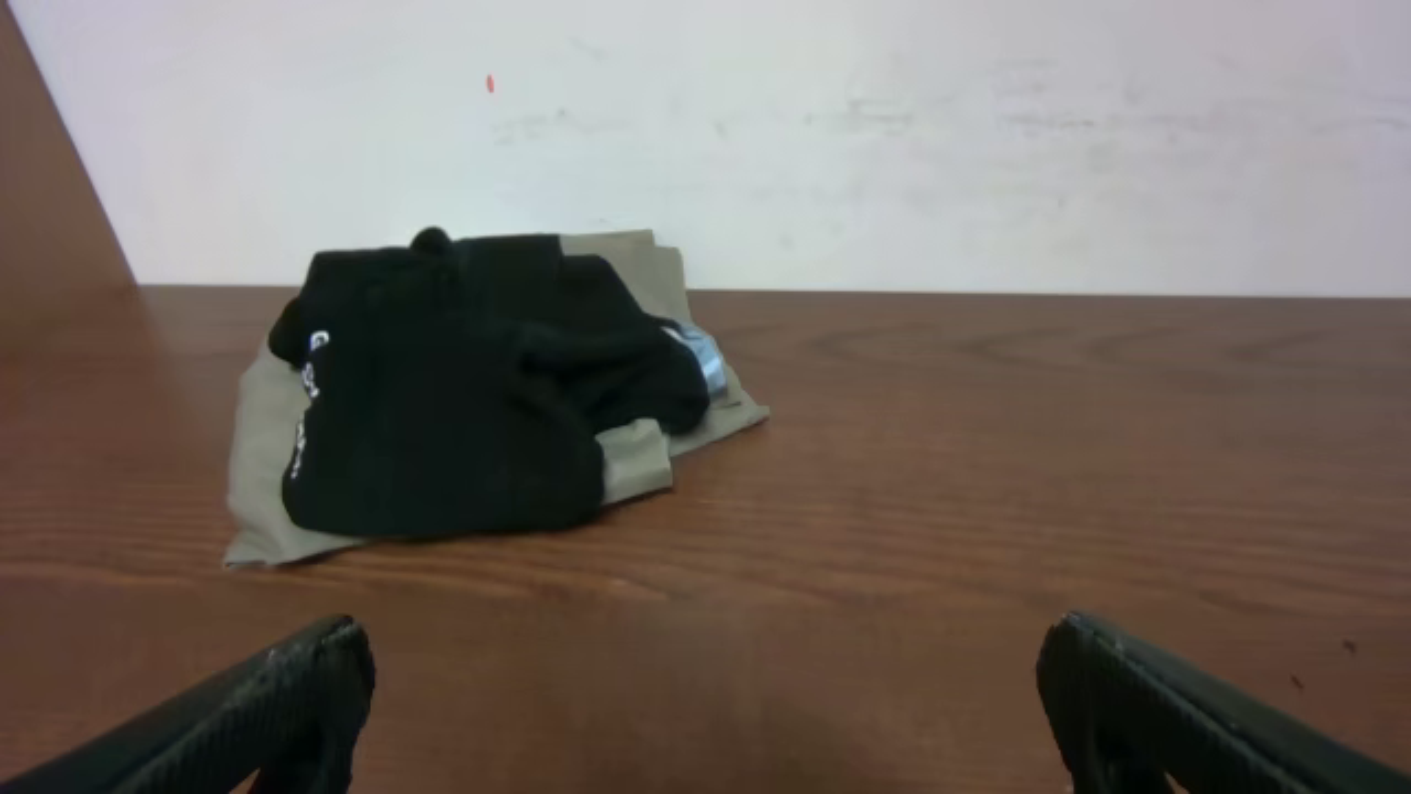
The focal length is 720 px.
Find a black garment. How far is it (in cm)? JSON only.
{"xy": [477, 349], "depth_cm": 35.9}
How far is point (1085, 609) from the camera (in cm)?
31.4
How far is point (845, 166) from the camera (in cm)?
55.5
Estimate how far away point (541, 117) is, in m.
0.55
